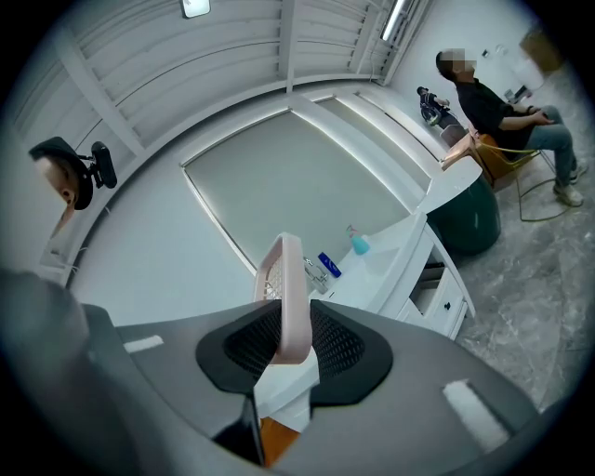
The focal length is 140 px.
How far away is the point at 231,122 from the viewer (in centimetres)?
119.4

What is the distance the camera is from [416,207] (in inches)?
48.21

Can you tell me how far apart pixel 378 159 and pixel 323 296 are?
1.424m

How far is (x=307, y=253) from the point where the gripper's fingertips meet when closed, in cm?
96.7

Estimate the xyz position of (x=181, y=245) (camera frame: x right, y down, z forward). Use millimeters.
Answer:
(-838, 80, 846)

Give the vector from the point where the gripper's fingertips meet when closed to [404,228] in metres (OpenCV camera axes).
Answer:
(0.538, -0.086, 0.493)

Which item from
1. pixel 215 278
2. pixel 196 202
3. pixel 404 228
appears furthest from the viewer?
pixel 196 202

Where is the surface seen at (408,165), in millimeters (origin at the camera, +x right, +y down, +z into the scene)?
(1471, -928, 1470)

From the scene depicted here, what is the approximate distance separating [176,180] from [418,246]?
5.673ft

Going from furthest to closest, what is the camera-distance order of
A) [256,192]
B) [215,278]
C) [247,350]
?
1. [256,192]
2. [215,278]
3. [247,350]

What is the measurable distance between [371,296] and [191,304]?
41.76 inches

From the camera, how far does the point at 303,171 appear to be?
1290 millimetres

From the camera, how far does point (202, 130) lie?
3.636 feet

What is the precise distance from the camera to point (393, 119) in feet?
5.478

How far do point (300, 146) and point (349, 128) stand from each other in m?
0.608

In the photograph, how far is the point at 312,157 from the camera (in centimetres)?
135.8

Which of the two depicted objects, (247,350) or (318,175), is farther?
(318,175)

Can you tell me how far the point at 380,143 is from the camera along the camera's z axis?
1.504 metres

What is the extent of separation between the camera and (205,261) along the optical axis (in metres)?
0.841

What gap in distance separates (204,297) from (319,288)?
2.460 ft

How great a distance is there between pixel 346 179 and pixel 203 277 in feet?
4.905

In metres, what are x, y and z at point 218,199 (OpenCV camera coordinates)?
(-0.691, -0.307, 1.104)

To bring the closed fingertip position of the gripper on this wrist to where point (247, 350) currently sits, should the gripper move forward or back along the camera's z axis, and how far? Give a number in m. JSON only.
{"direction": "back", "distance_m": 0.039}

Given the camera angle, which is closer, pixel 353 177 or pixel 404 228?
pixel 404 228

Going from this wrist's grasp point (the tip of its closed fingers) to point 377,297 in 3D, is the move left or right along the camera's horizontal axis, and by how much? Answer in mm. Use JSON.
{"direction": "right", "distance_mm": 272}

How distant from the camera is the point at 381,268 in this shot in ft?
1.781

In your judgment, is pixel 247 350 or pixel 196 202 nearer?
pixel 247 350
